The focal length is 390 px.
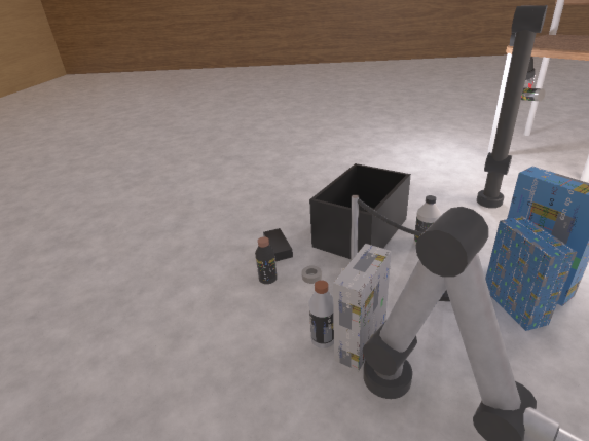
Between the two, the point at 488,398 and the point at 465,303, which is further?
the point at 488,398

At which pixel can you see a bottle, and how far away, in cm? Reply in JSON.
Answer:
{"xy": [322, 316], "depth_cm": 83.5}

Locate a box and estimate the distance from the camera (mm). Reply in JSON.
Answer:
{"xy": [360, 303], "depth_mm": 727}

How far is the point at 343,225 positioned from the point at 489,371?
0.60 metres

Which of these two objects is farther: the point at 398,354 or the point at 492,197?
the point at 492,197

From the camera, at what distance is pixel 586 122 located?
6.758 ft

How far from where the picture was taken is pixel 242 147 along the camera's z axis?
6.753 feet

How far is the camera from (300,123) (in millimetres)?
2347

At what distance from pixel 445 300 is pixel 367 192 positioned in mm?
508

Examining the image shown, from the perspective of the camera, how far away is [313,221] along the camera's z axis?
1183mm

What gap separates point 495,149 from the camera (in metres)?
1.28

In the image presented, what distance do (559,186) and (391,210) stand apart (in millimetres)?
438

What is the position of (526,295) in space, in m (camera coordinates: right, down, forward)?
(0.524, 0.169, 0.863)

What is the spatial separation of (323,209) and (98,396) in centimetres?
71.0

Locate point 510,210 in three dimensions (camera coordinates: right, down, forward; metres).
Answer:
(0.550, -0.026, 0.979)

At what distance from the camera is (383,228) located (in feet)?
3.81

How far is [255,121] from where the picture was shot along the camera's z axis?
95.99 inches

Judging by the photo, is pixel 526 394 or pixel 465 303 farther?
pixel 526 394

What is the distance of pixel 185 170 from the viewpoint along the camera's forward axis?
1.84 metres
